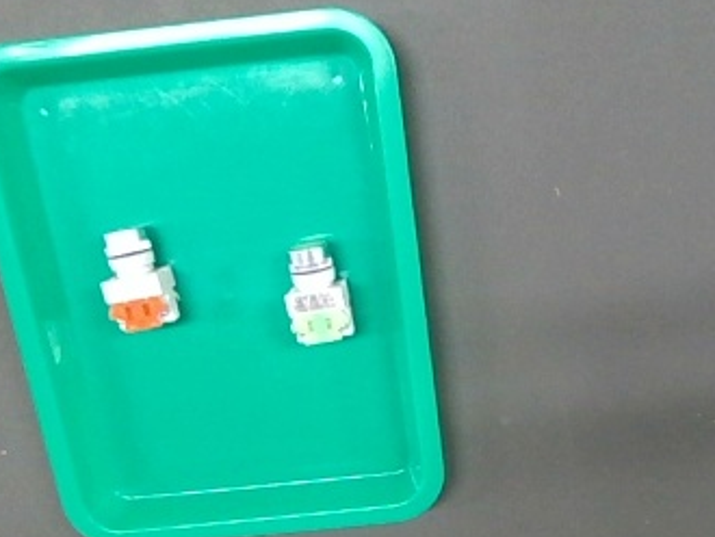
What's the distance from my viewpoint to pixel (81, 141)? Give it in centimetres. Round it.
57

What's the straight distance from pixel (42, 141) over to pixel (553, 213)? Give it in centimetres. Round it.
33

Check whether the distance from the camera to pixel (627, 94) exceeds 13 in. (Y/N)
Y

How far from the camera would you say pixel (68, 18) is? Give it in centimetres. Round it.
56

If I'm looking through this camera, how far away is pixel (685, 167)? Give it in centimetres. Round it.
53

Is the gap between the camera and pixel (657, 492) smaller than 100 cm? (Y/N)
Y

